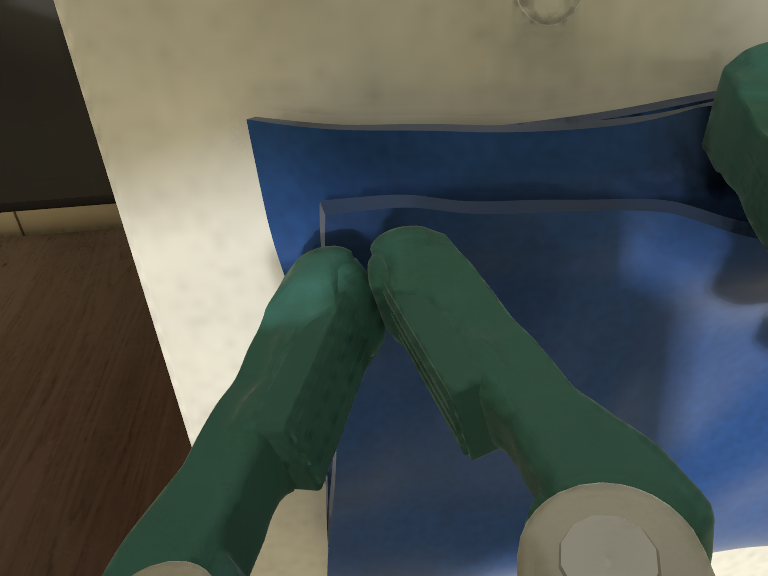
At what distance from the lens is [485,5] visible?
4.92 inches

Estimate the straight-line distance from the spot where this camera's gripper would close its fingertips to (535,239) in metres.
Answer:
0.035

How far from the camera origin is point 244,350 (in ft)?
0.549

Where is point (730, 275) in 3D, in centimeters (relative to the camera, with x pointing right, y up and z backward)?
(7.3, 0.3, -13.3)

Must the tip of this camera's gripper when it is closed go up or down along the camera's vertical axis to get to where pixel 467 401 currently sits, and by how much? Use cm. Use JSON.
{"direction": "down", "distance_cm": 1.7}

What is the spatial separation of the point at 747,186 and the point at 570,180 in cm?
3.3

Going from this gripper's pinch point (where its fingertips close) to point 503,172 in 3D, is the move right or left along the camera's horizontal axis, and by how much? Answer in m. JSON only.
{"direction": "right", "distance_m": 0.026}

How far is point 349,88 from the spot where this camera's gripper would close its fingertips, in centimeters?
4.1

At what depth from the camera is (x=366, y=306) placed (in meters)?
0.113

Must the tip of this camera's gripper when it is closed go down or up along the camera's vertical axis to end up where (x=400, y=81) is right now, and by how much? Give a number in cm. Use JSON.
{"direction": "up", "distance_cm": 4.2}

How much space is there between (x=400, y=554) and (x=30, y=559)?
0.525 metres

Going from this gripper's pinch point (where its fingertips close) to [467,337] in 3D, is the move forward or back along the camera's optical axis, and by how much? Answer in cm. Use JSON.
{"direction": "back", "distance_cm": 3.1}

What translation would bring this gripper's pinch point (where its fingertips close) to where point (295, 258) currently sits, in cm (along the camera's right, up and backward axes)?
(-1.7, 0.5, -0.9)

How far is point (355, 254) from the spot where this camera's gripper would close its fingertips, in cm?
0.8

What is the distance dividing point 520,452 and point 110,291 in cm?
93.8

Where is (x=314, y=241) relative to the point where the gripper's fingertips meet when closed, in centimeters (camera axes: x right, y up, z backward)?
(-1.3, 0.8, -0.6)

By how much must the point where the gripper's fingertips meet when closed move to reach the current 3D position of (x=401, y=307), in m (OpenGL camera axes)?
(0.004, -0.005, 0.022)

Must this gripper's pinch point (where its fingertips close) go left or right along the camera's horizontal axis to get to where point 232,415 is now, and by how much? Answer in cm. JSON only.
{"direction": "left", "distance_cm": 2.1}

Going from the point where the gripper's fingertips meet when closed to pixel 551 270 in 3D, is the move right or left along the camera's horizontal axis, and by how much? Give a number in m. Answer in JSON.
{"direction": "right", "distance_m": 0.038}

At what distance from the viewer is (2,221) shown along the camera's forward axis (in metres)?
1.059
